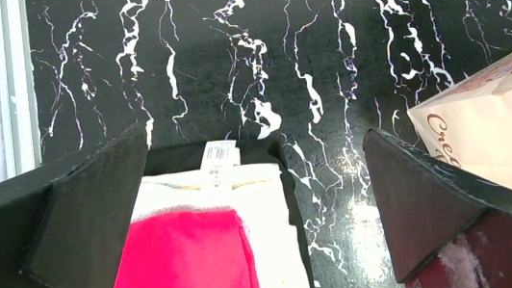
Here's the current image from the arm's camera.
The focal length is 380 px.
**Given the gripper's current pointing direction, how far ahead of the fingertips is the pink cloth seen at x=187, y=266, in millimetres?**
7 millimetres

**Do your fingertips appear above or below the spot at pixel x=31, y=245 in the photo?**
above

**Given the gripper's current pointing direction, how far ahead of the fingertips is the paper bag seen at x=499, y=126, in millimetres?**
69 millimetres

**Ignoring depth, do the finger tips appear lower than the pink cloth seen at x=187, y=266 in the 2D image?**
no

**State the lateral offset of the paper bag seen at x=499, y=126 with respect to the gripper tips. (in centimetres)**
right: 16.9 centimetres

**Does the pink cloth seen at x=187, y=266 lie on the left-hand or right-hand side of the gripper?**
left

